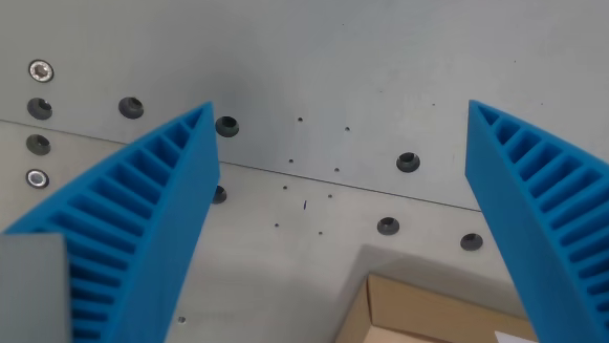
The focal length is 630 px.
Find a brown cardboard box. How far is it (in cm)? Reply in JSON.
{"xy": [430, 323], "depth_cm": 50.0}
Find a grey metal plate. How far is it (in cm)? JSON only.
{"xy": [419, 14], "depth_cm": 43.7}
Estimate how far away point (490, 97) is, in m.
0.464
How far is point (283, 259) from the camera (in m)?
0.526
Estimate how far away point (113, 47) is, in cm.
44.5
